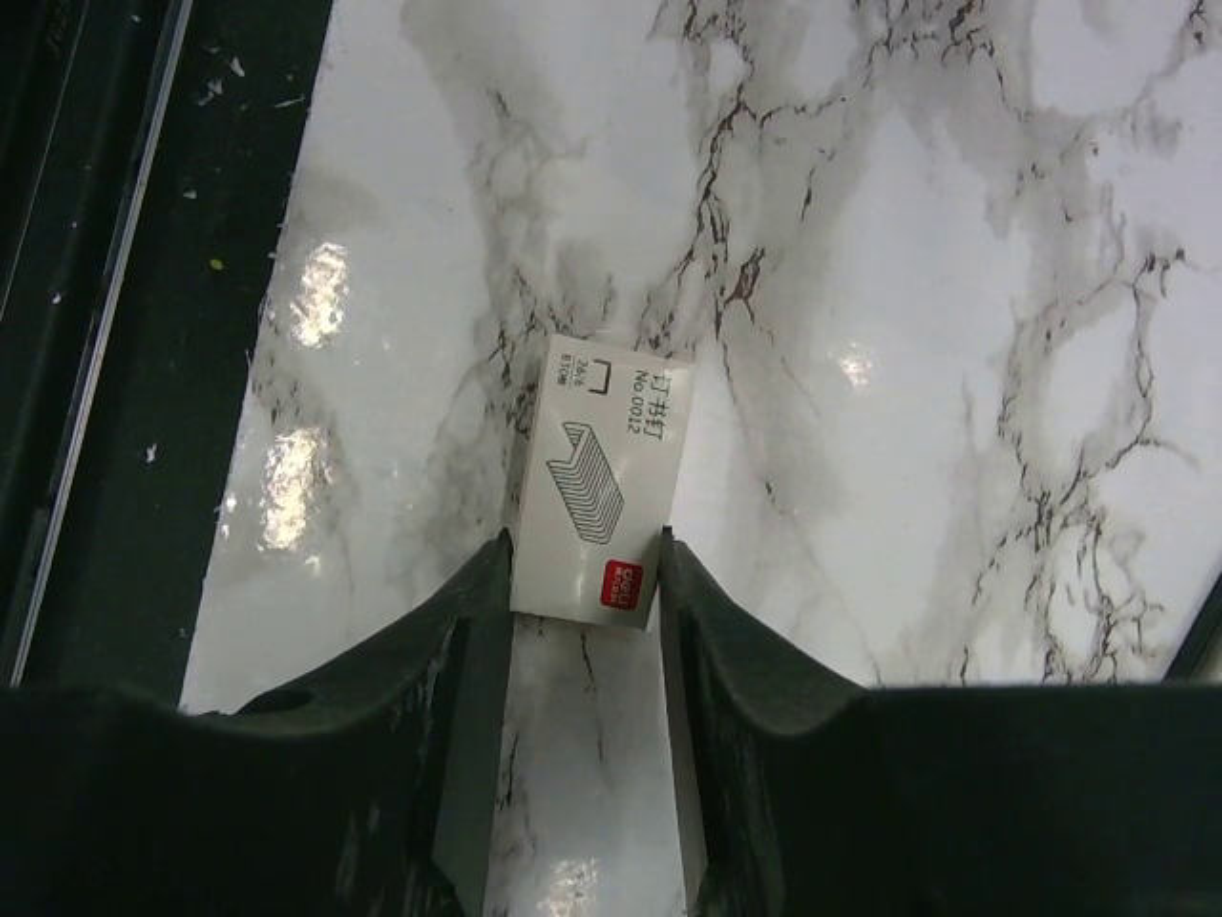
Not the length, the width: how wide is the small white staple box @ x=596, y=459?
=> My estimate is 2.9 cm.
Guess the length of the small white staple box @ x=596, y=459.
=> Around 5.3 cm, longest side.
